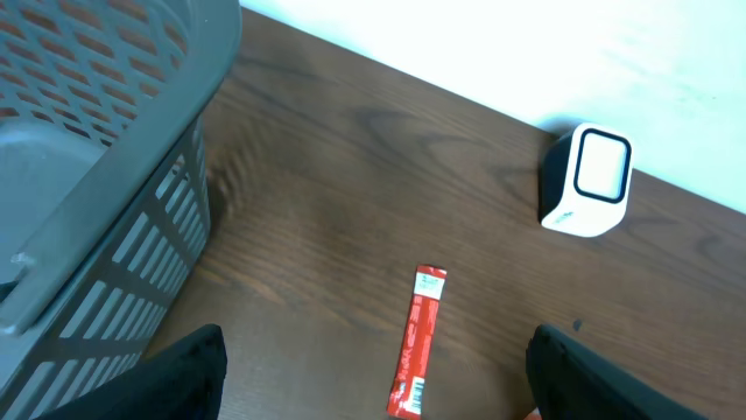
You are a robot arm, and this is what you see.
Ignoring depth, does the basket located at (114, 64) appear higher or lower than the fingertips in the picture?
higher
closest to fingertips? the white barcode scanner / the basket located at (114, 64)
basket
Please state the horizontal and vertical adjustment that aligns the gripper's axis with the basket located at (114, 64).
6.8 inches to the left, then 2.0 inches up
